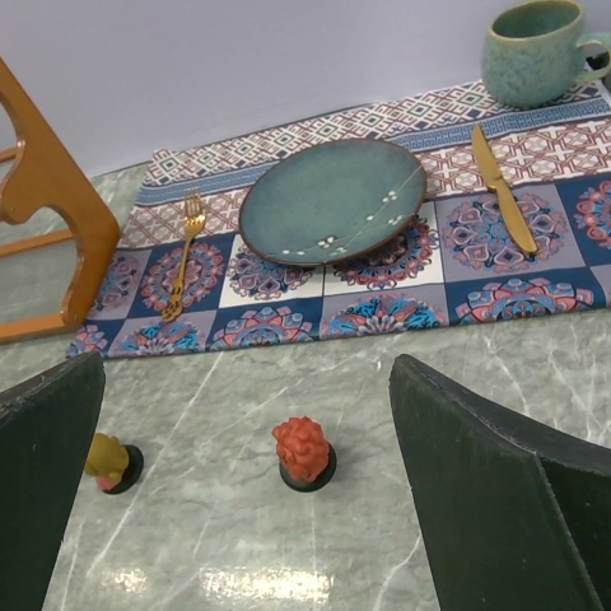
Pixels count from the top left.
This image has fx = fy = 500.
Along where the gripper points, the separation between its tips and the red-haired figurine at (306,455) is 6.3 cm.
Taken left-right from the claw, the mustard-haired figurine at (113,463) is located 12.1 cm left.
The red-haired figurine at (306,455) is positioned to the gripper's right.
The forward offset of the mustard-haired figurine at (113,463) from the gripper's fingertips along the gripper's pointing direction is 8.5 cm.
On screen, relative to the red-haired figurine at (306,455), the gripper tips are higher.
